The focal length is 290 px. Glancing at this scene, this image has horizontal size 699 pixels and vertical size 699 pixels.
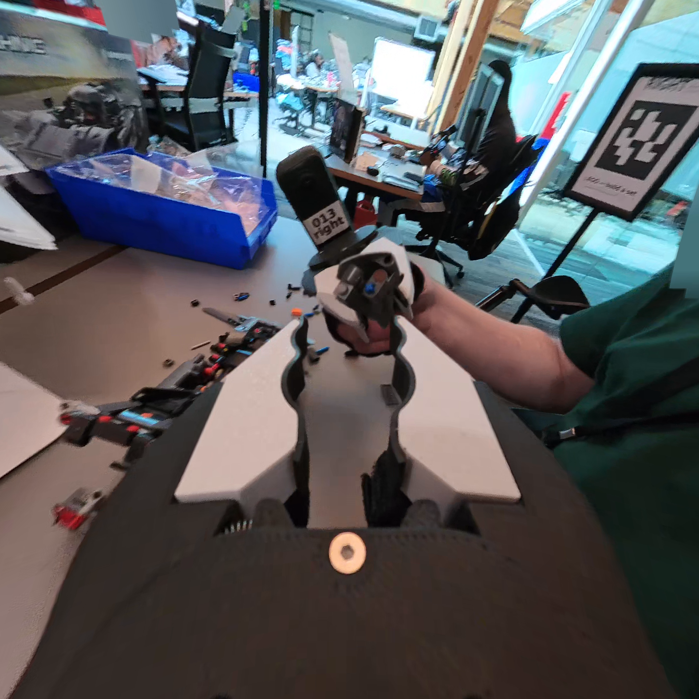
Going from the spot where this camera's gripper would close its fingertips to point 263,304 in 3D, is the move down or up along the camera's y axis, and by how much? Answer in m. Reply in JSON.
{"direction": "up", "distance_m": 0.056}

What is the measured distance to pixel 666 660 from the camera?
175 mm

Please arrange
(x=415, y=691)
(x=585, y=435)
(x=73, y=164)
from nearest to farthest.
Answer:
(x=415, y=691)
(x=585, y=435)
(x=73, y=164)

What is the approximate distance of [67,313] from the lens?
370 millimetres

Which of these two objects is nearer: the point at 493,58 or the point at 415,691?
the point at 415,691

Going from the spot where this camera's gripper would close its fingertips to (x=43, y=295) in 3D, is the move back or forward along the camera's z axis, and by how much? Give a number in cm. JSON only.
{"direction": "forward", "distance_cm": 23.3}

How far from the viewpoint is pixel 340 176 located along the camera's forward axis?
5.136 feet

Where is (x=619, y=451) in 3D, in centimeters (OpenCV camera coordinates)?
(22.7, 8.6, 24.7)

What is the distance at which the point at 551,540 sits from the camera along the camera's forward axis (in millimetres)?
54

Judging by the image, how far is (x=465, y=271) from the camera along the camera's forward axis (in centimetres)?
258.9

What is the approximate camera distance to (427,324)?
34.6cm

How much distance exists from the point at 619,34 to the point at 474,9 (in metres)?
2.552

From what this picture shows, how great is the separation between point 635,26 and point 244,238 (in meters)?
4.433

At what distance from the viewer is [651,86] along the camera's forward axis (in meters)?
0.725

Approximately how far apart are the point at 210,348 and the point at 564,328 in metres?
0.465

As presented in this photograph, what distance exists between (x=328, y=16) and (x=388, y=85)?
159.7cm

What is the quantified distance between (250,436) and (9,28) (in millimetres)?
627

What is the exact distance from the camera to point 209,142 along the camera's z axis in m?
2.181

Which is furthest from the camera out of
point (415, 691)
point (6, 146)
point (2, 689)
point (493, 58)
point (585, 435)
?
point (493, 58)

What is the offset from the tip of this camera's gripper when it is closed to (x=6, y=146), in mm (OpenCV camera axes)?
(-439, -244, 224)

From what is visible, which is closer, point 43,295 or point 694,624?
point 694,624

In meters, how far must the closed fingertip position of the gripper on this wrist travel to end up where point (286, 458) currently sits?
0.093

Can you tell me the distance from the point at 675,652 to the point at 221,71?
288.5 centimetres

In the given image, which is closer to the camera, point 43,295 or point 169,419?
point 169,419

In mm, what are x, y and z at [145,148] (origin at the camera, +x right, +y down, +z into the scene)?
(-430, -423, 618)

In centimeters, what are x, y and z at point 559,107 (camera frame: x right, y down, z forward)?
(263.7, -303.5, 368.5)

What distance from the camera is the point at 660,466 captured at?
8.46 inches
